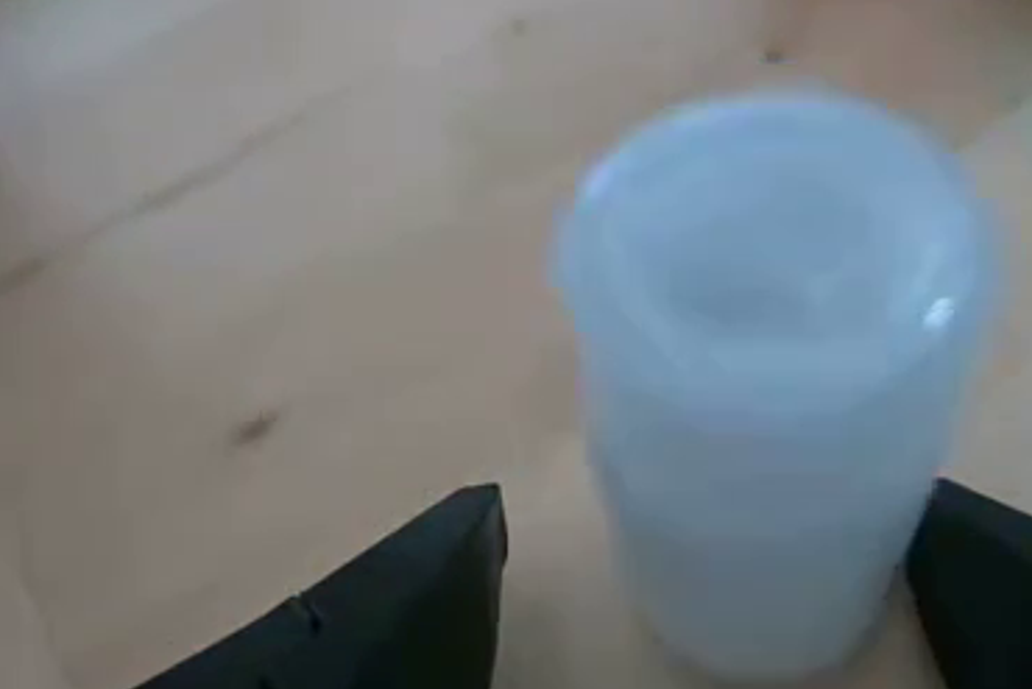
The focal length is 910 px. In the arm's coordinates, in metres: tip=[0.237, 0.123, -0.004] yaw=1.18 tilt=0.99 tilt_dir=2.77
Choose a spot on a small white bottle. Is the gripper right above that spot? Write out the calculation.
Small white bottle: at (765, 372)
Where the gripper would land: (709, 509)
Gap right in the picture ≈ 0.003 m
Gap up in the picture ≈ -0.010 m (measured parallel to the ground, though from here the point appears above the landing spot)
Picture right, in the arm's axes = (cos(yaw), sin(yaw)) = (cos(1.18), sin(1.18)) = (0.381, 0.925)
Picture up, in the arm's axes = (-sin(yaw), cos(yaw)) = (-0.925, 0.381)
Move = gap right × picture right + gap up × picture up = 0.003 × (0.381, 0.925) + (-0.010) × (-0.925, 0.381) = (0.010, -0.001) m
Goal = tip + move = (0.237, 0.123) + (0.010, -0.001) = (0.247, 0.122) m
Distance to move = √(0.010² + (-0.001)²) = 0.010 m
Lined up (within 0.02 m)? 0.010 < 0.02, so yes
